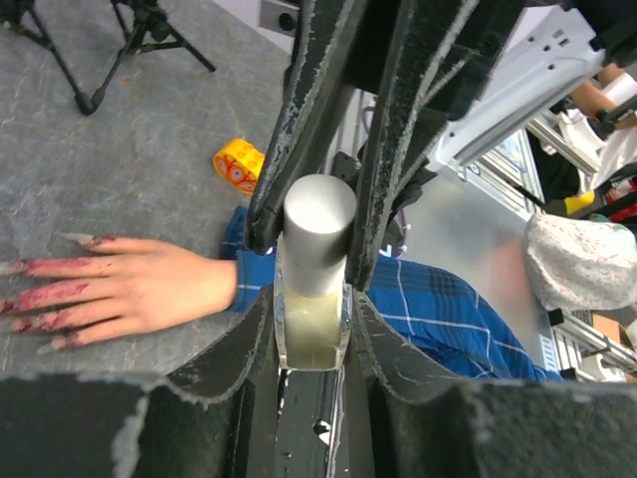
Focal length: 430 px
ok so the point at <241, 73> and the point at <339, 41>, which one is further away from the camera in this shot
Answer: point at <241, 73>
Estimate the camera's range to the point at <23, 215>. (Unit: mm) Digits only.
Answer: 363
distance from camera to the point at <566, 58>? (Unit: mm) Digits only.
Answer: 398
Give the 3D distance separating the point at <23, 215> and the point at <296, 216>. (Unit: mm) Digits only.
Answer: 370
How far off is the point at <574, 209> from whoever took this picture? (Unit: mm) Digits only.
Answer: 2933
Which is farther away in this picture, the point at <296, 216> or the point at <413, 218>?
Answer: point at <413, 218>
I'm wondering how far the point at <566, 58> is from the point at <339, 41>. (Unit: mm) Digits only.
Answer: 407
